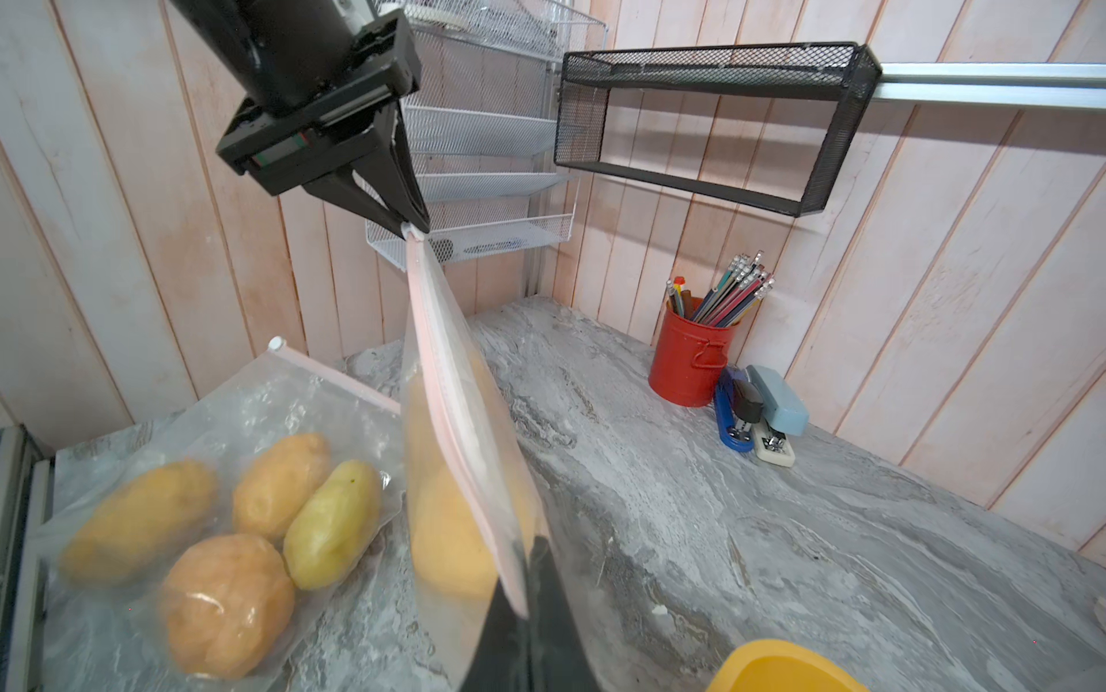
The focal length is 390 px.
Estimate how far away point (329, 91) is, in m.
0.17
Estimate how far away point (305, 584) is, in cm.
27.1
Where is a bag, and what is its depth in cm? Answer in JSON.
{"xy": [266, 484], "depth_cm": 29.9}
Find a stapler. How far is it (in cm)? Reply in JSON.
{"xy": [785, 416], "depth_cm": 44.1}
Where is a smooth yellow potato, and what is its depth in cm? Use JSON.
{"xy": [144, 522], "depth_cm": 27.4}
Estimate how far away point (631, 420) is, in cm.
50.7
